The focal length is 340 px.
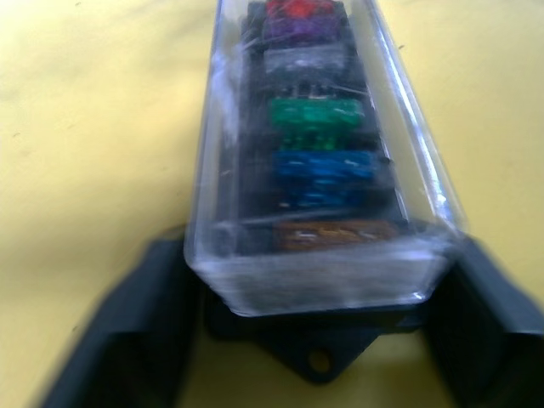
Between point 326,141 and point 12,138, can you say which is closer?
point 326,141

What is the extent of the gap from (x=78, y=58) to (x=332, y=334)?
15.8 cm

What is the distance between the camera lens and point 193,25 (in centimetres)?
15.9

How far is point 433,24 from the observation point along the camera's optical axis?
0.517 ft

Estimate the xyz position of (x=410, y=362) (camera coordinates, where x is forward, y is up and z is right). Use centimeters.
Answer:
(7.8, -3.8, 3.2)

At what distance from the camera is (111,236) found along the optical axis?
0.097 meters

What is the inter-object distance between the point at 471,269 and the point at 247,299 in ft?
0.148

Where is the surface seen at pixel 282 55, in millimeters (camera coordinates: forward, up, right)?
(96, 42, 2)

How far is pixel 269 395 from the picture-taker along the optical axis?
76 mm

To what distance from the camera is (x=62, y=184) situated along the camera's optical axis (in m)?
0.110

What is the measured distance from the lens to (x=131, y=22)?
0.537 ft

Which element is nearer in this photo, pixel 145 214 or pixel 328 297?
pixel 328 297

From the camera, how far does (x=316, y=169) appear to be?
7.3 centimetres

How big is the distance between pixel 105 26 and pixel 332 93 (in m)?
0.137

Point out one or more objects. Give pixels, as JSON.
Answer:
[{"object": "clear cover", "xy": [323, 170]}]

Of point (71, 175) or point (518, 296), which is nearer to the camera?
point (518, 296)

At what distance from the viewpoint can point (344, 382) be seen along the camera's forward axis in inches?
3.03

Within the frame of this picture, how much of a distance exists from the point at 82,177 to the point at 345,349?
97mm
